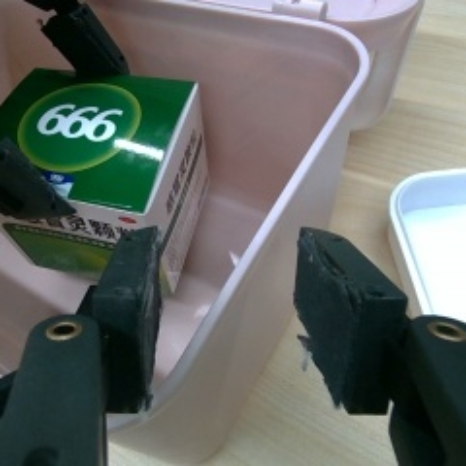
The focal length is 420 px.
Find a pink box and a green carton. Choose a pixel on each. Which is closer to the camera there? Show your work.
Pink box: at (286, 195), depth ≈ 9.5 cm
Green carton: at (101, 160), depth ≈ 16.7 cm
Compare the depths: 9.5 < 16.7
Closer: pink box
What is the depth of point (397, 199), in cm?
22.4
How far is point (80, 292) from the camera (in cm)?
25.3
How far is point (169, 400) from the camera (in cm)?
8.0
